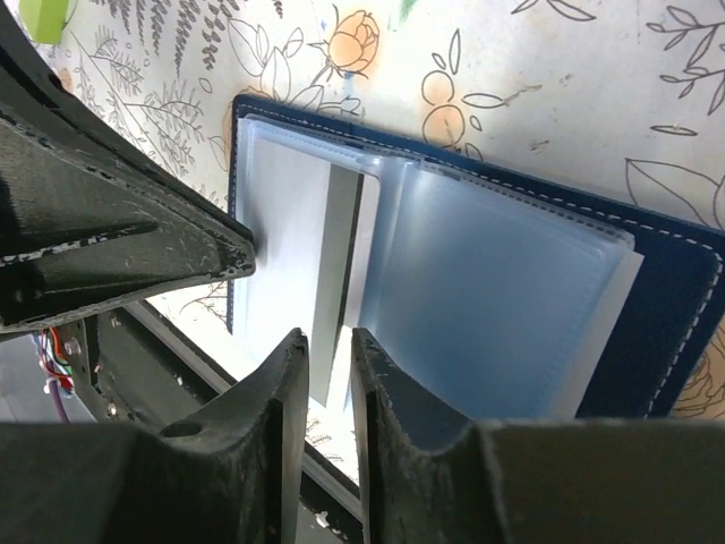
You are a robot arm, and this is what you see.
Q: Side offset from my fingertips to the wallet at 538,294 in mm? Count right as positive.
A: 43
